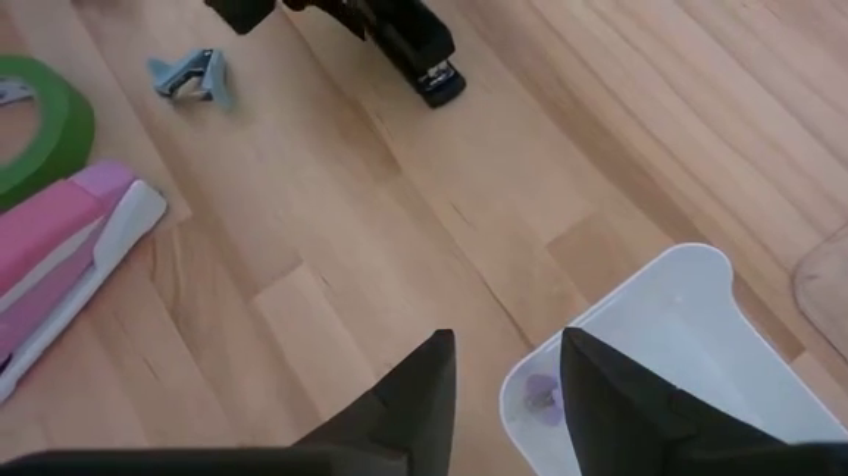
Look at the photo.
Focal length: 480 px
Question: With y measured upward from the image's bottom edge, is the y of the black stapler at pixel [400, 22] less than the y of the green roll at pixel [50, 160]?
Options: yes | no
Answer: no

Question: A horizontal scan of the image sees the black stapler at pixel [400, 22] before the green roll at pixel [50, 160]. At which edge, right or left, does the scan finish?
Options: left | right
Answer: left

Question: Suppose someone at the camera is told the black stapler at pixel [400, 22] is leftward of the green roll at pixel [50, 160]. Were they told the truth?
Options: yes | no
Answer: no

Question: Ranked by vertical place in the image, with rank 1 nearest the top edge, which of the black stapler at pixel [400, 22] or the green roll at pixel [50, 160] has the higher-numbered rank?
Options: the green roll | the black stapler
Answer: the green roll

